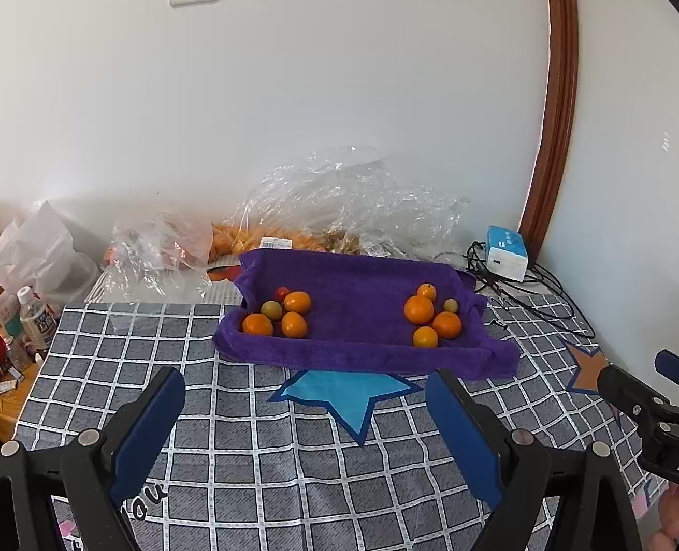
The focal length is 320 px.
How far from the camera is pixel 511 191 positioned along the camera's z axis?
0.690m

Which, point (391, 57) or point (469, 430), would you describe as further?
point (391, 57)

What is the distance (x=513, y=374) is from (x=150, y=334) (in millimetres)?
488

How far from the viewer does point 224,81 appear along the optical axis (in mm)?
472

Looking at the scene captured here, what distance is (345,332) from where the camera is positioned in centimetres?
41.5

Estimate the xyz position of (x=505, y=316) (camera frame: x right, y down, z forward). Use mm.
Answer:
(283, 67, 485)

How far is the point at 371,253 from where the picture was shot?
550 mm

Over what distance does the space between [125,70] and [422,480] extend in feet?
2.543

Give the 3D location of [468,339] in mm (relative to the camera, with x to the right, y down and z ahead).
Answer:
(184, 89, 420)

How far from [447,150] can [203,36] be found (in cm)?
53.4

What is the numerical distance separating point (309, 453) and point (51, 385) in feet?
1.058

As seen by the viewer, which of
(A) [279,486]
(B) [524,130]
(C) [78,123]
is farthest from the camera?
(B) [524,130]

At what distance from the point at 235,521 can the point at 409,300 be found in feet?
1.145

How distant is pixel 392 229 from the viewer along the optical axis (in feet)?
1.952

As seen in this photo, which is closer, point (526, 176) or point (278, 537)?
point (278, 537)

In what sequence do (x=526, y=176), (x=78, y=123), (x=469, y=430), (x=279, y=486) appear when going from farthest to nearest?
1. (x=526, y=176)
2. (x=78, y=123)
3. (x=279, y=486)
4. (x=469, y=430)

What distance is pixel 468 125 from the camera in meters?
0.592

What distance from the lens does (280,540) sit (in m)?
0.191

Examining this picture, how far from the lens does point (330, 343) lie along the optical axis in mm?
354

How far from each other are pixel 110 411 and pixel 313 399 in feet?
0.753

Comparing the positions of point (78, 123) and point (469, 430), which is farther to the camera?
point (78, 123)

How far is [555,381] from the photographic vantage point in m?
0.364

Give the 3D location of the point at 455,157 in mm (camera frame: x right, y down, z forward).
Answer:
(255, -253, 625)
